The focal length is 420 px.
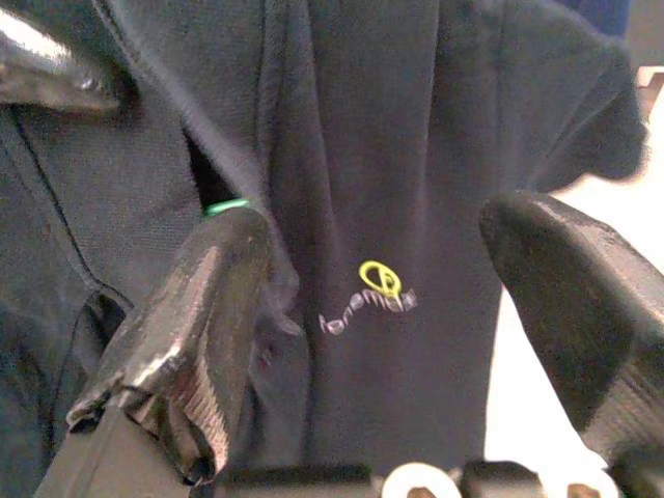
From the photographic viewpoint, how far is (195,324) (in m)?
0.06

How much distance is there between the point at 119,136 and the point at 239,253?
8.6 centimetres

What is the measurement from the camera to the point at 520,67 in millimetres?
180

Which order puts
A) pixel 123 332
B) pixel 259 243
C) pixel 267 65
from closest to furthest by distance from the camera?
1. pixel 123 332
2. pixel 259 243
3. pixel 267 65

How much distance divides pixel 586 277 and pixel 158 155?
0.12m

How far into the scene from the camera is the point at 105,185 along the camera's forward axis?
143 mm

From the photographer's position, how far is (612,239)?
2.72 inches

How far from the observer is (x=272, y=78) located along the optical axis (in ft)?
0.42

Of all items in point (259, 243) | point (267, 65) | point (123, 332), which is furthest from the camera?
point (267, 65)

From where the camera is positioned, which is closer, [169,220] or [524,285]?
[524,285]

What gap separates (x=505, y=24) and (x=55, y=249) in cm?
19.8

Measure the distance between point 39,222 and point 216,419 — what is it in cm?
13.2

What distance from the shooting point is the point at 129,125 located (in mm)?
130

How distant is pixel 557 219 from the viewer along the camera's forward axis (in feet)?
0.25

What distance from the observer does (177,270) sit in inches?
2.68

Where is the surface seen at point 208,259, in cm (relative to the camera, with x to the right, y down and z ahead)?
(-2.1, 0.2, 7.0)

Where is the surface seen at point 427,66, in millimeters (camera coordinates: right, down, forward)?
(35, -68, 160)

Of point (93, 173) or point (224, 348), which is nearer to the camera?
point (224, 348)

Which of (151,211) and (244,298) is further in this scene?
(151,211)

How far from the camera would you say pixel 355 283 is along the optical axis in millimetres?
226

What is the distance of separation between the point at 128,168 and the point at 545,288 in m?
0.13

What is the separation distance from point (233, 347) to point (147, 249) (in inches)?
3.66

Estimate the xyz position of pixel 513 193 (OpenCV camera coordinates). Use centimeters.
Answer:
(3.9, -1.1, 9.2)
